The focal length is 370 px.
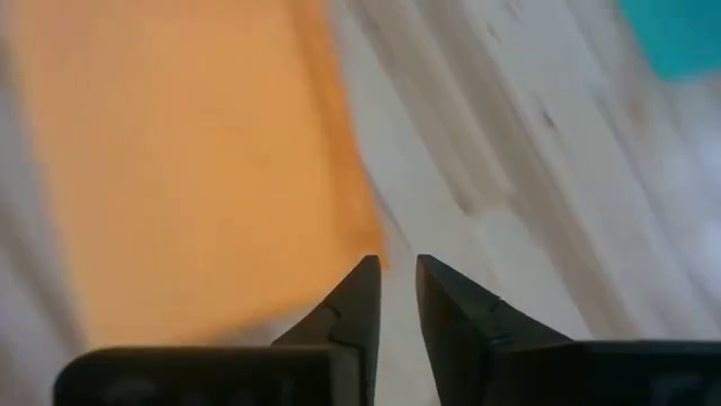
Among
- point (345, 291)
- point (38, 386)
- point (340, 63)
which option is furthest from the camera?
point (340, 63)

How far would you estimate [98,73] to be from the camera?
0.18m

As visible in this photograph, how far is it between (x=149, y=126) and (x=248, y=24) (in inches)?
3.10

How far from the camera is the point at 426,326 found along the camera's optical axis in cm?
9.2

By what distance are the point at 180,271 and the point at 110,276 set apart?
0.03 metres

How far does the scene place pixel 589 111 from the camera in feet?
0.92

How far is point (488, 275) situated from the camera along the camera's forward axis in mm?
234

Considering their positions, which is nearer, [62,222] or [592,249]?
[62,222]

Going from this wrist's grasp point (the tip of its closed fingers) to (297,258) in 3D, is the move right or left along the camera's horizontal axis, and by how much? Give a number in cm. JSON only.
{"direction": "left", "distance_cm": 4.4}

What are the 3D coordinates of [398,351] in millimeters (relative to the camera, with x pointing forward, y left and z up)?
(209, -22, -84)

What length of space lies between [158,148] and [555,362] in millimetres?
194

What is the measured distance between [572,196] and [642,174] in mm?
78

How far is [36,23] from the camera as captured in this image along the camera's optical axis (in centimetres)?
17.3

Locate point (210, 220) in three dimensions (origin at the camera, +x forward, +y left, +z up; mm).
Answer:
(186, 77, -8)

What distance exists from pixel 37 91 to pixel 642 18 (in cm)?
41.3

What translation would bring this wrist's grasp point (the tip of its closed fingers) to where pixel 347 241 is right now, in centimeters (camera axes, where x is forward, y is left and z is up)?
(9.8, 1.8, -0.3)

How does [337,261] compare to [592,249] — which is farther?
[592,249]

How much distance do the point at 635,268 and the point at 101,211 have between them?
35.1 cm

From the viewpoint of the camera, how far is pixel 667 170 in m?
0.30

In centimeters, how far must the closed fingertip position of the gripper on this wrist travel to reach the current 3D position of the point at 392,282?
10.8

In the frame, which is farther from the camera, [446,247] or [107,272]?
[446,247]

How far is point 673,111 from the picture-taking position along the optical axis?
31.0cm

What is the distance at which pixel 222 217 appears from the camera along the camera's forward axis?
18.8 cm

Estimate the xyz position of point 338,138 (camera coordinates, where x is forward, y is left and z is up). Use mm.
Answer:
(213, 13, 39)

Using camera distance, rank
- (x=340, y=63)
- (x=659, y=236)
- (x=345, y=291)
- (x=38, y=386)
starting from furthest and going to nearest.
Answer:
1. (x=659, y=236)
2. (x=340, y=63)
3. (x=38, y=386)
4. (x=345, y=291)

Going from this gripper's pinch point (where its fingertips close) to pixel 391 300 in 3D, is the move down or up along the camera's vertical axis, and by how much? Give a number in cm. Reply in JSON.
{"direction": "down", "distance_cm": 3.7}

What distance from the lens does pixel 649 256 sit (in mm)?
281
